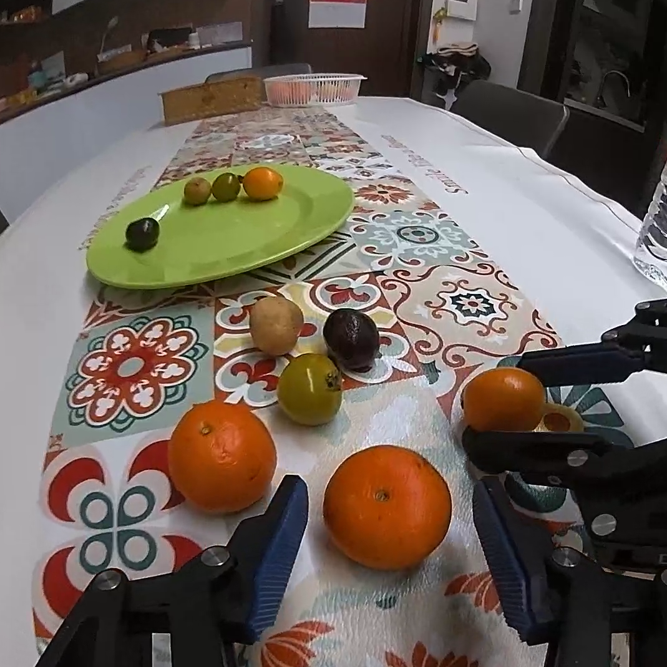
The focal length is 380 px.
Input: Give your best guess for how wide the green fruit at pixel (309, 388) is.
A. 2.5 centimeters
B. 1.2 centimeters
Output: A. 2.5 centimeters
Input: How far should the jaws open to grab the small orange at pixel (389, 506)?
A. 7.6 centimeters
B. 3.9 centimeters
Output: B. 3.9 centimeters
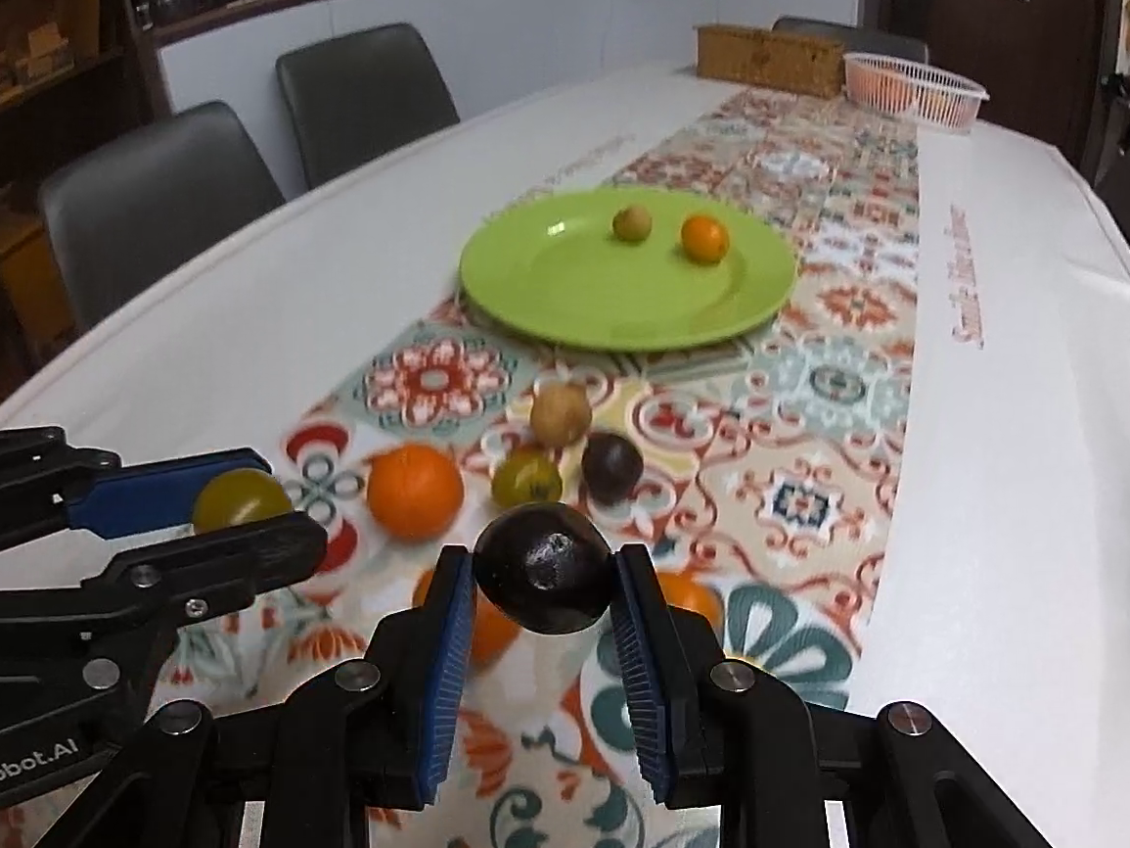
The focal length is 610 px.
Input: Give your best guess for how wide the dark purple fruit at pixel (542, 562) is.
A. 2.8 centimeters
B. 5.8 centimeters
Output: A. 2.8 centimeters
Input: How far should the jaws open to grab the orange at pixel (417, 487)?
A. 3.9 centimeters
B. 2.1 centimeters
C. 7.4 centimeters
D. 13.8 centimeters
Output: A. 3.9 centimeters
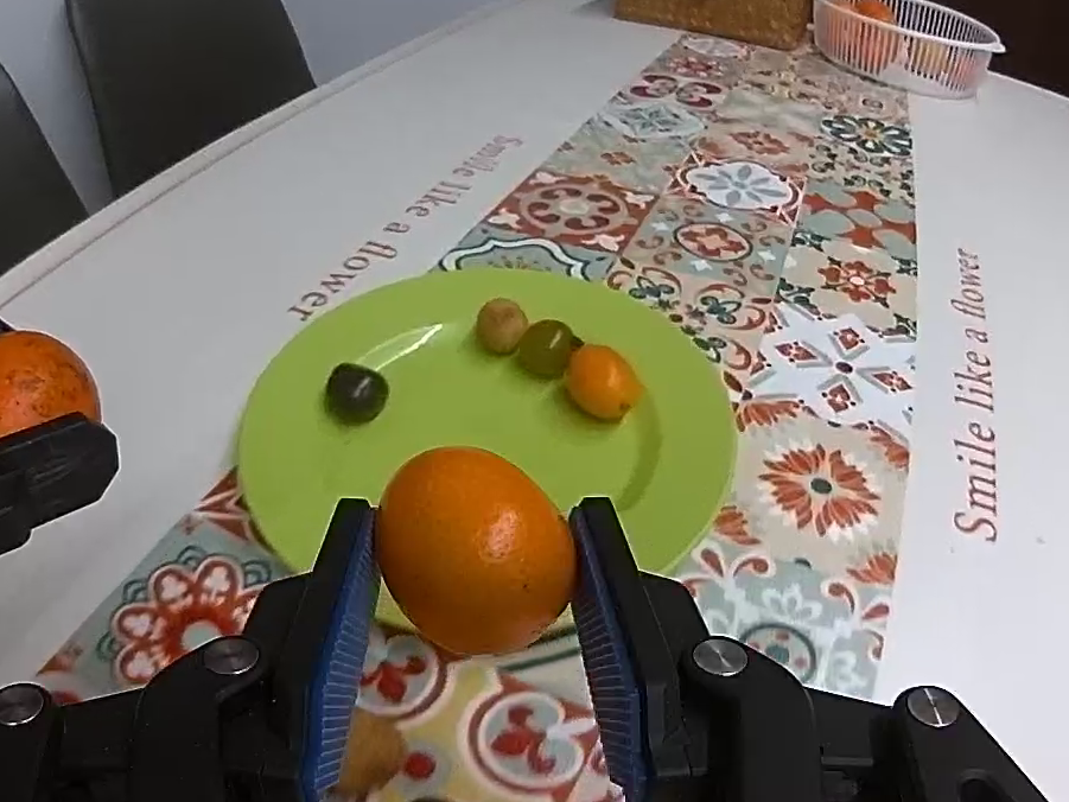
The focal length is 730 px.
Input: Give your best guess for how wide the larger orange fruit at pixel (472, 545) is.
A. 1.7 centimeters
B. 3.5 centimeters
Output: B. 3.5 centimeters
